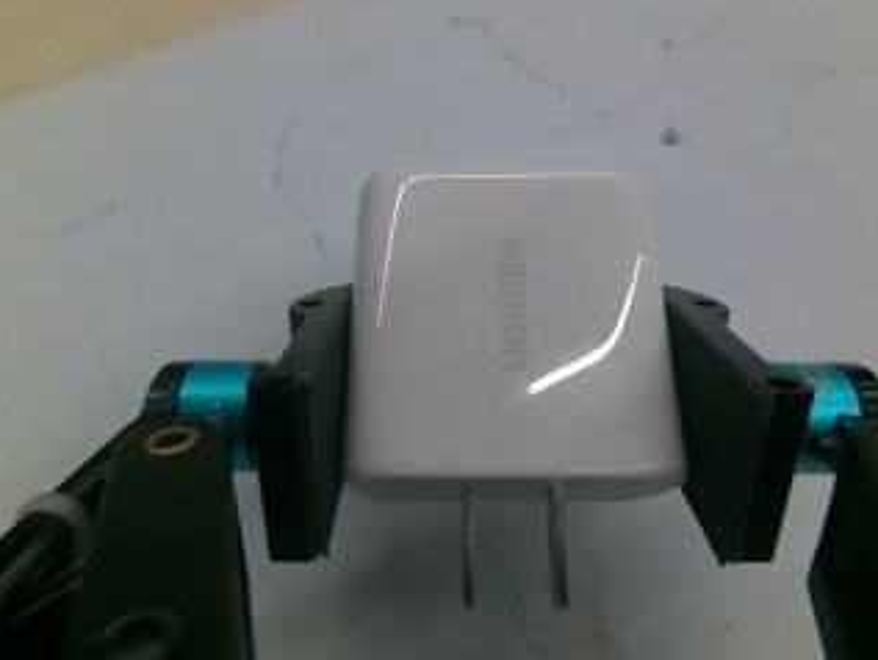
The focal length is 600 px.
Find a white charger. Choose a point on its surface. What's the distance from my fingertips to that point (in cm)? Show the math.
Where the fingertips would meet: at (500, 367), depth ≈ 11.4 cm
White charger: at (511, 403), depth ≈ 8.5 cm
Ahead = object depth - fingertip depth = 8.5 - 11.4 = -2.9 cm
Right of the fingertips ≈ -0.1 cm
Down from the fingertips ≈ 0.3 cm
Distance = sqrt(ahead^2 + right^2 + down^2) = sqrt((-2.9)^2 + (-0.1)^2 + 0.3^2) = 2.9 cm
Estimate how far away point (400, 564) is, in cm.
11.6
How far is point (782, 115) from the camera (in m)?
0.159
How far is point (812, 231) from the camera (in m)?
0.144
